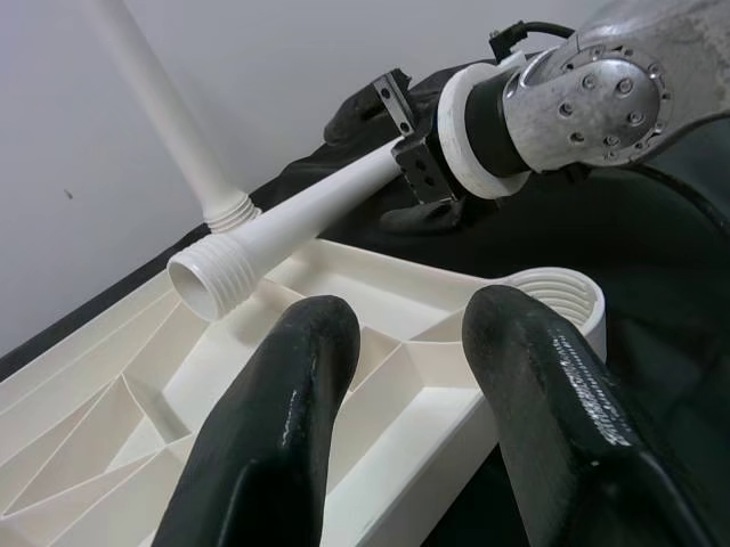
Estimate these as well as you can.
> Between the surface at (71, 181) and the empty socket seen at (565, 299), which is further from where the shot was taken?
the surface at (71, 181)
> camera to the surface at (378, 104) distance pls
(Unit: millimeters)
256 mm
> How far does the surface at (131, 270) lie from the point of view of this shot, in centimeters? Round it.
62 cm
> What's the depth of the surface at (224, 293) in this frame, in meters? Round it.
0.31 m
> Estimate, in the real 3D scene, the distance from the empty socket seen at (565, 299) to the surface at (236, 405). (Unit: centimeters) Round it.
19 cm
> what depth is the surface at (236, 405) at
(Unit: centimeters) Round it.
6 cm
